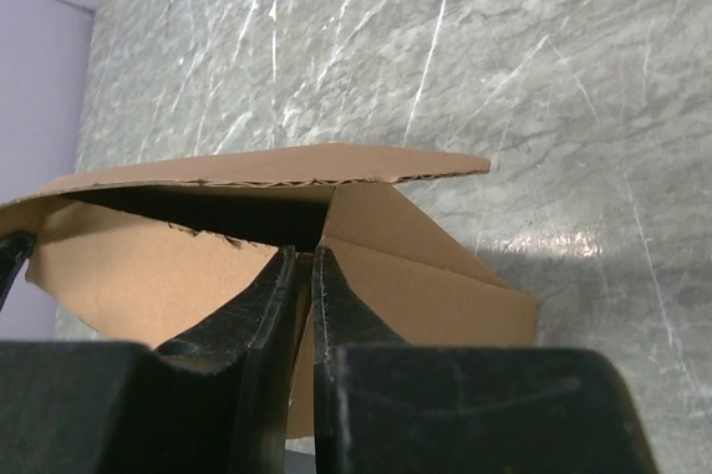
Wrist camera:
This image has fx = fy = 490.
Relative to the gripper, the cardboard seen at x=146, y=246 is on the left.
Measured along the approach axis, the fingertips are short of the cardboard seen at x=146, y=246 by 0.044 meters.
